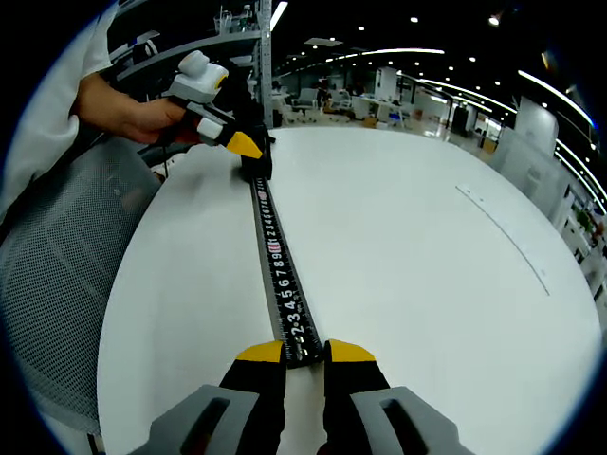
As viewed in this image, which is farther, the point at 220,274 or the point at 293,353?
the point at 220,274

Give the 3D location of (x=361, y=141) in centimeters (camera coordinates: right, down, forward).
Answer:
(13.8, -24.6, 44.6)

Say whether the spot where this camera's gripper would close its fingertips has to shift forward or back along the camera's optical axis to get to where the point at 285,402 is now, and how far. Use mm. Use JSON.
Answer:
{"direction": "back", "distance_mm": 32}

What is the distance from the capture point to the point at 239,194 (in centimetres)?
25.7

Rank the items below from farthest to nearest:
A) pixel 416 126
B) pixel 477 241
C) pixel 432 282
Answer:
pixel 416 126 > pixel 477 241 > pixel 432 282

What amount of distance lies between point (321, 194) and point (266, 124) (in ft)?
2.972

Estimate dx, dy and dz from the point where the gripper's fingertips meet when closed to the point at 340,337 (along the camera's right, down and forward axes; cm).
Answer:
(2.0, 0.6, 0.2)

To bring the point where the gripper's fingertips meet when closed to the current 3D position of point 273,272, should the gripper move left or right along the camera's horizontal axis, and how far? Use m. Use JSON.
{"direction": "left", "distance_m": 0.030}

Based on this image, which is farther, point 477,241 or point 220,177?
point 220,177

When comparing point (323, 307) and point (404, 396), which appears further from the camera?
point (323, 307)

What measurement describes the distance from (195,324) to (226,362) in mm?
39

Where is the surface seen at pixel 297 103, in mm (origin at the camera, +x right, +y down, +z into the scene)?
(-228, -3355, 4111)

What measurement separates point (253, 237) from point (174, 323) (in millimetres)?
114

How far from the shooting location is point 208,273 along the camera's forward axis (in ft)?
0.537

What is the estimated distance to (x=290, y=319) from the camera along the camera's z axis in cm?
12.0

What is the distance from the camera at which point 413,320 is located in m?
0.134

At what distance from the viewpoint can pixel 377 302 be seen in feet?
0.483

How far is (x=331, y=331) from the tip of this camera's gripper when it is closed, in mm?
15

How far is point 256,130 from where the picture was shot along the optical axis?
265 millimetres

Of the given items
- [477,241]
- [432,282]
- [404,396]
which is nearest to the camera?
[404,396]

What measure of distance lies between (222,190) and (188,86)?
0.164 m

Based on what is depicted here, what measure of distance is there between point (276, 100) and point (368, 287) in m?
4.745

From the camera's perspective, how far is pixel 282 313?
0.127 meters

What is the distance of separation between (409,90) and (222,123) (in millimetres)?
6114

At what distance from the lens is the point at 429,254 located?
184 mm

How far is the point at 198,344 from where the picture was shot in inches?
4.60

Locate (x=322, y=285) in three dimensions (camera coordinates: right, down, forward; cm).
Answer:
(1.3, 3.7, 15.9)
